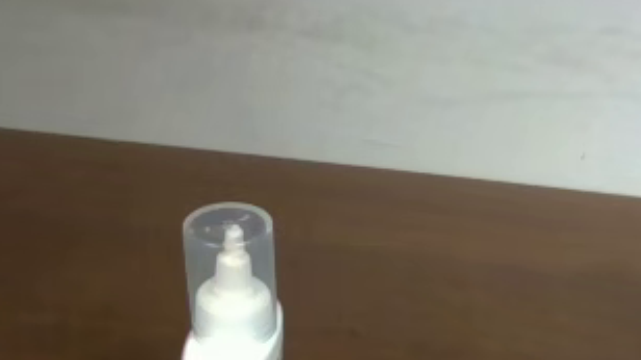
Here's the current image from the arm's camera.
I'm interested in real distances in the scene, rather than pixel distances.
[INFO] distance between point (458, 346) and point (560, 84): 11.5 in
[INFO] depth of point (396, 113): 24.3 in
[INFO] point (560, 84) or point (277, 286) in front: point (277, 286)
